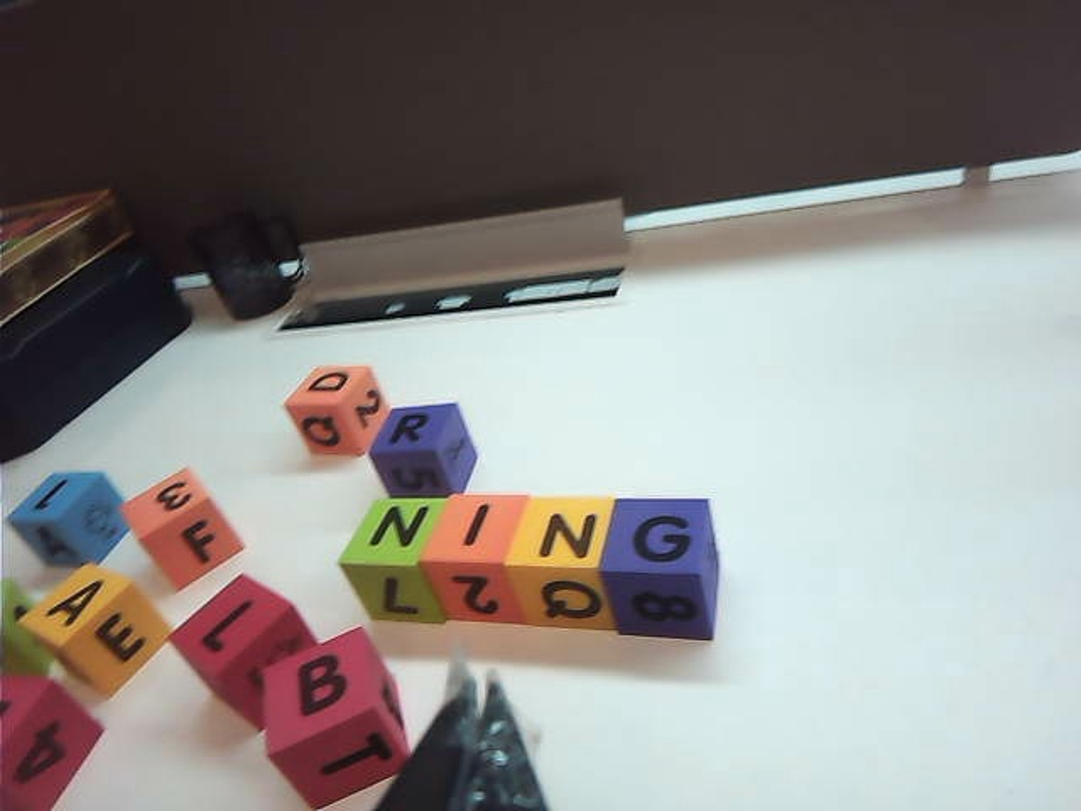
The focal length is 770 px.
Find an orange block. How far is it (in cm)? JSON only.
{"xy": [335, 408], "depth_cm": 57.1}
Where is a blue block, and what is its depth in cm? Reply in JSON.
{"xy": [66, 516], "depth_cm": 54.1}
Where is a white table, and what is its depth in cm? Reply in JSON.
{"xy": [879, 424], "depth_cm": 48.3}
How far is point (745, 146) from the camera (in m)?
0.713
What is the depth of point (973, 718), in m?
0.327
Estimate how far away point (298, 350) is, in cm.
77.0
